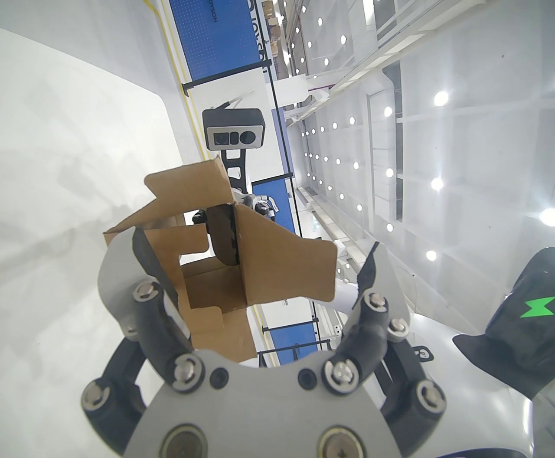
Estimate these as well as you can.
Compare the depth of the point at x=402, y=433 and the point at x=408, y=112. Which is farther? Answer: the point at x=408, y=112
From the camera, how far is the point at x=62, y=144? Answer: around 0.26 meters
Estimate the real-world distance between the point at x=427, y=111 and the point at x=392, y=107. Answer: around 0.86 meters
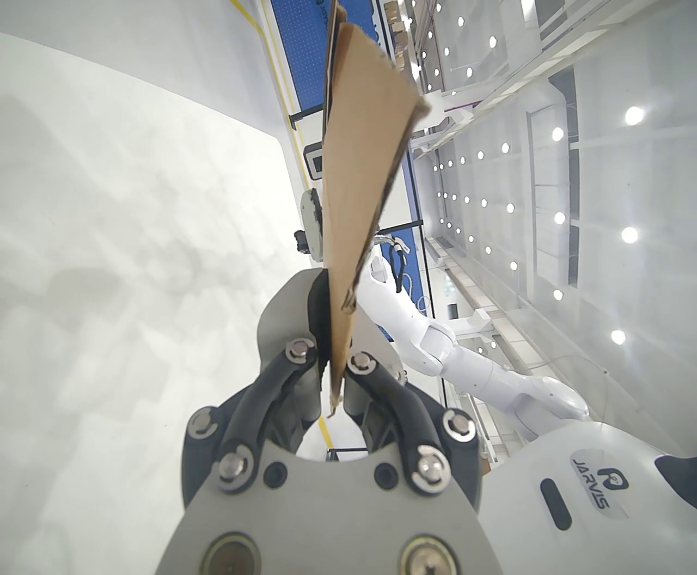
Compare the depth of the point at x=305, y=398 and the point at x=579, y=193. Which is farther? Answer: the point at x=579, y=193
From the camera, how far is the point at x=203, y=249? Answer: around 0.33 meters
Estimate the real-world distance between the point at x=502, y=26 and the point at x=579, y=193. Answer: around 2.94 meters
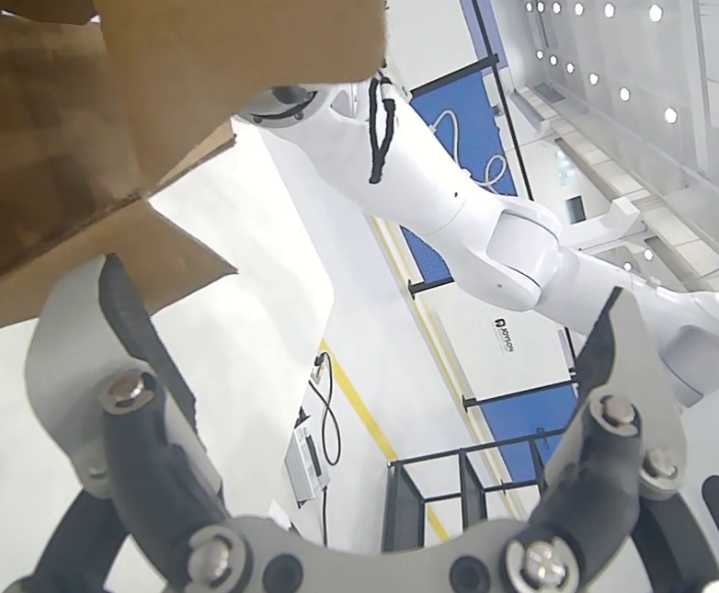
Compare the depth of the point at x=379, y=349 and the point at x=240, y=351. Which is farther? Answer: the point at x=379, y=349
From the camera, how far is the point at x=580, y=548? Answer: around 0.06 meters
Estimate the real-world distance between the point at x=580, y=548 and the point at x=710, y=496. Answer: around 0.37 meters
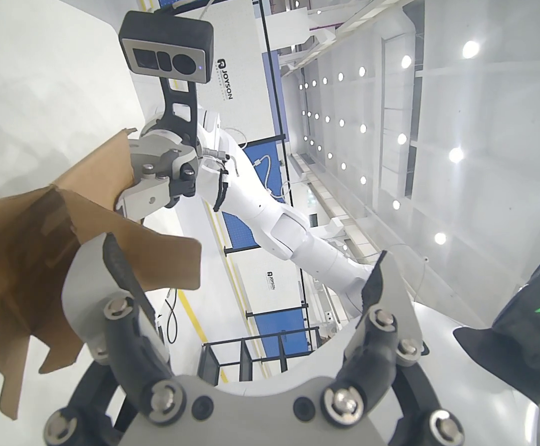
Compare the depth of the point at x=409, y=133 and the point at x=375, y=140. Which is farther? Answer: the point at x=375, y=140
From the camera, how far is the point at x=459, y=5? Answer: around 3.25 meters
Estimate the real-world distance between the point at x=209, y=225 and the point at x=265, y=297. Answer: around 1.49 meters
